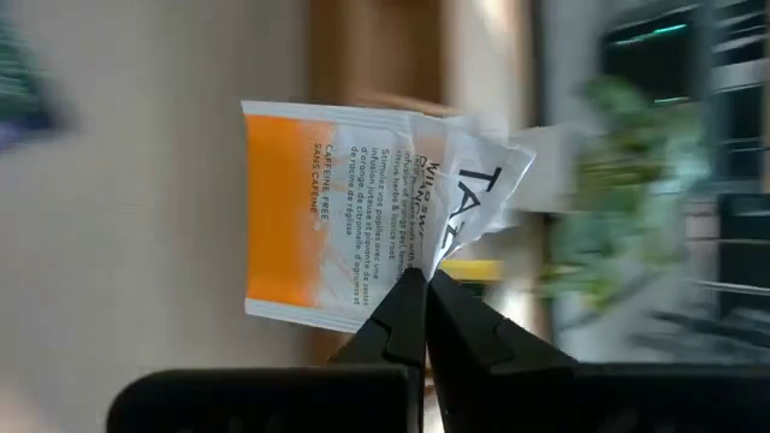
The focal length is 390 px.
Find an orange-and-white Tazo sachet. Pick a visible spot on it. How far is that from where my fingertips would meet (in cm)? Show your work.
Where the fingertips would meet: at (429, 285), depth ≈ 10.9 cm
Orange-and-white Tazo sachet: at (380, 187), depth ≈ 10.6 cm
Ahead = object depth - fingertip depth = 10.6 - 10.9 = -0.3 cm
Right of the fingertips ≈ -1.3 cm
Down from the fingertips ≈ -2.7 cm
Total distance = √(ahead² + right² + down²) = √((-0.3)² + (-1.3)² + (-2.7)²) = 3.0 cm
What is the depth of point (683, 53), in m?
2.055
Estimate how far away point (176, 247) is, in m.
0.177
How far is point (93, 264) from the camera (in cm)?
15.7
